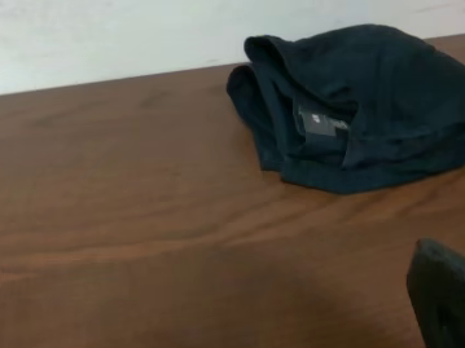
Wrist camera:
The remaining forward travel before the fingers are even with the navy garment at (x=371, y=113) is 309 mm.
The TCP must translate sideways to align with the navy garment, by 169 mm right.
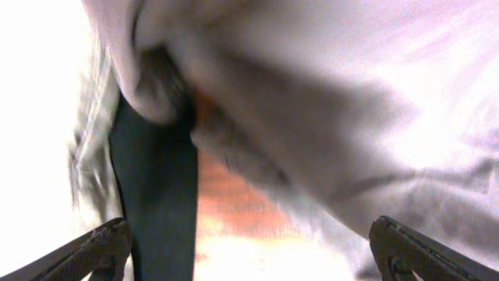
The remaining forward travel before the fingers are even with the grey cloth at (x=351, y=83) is 100 mm.
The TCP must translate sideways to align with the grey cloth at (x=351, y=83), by 68 mm right.
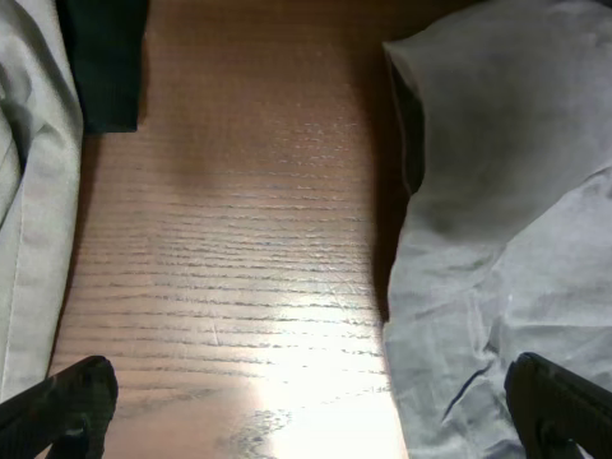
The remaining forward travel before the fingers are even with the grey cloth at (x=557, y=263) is 99 mm.
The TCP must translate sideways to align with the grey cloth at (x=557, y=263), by 117 mm right.
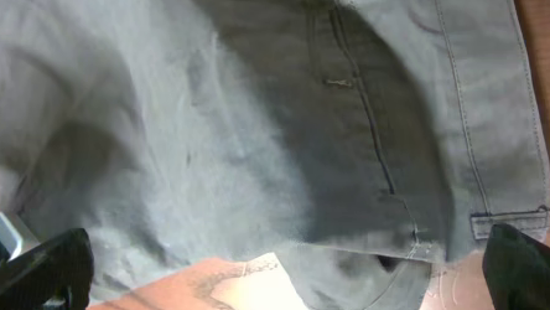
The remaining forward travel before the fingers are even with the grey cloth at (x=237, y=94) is 100 mm.
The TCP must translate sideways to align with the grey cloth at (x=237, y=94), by 22 mm left.
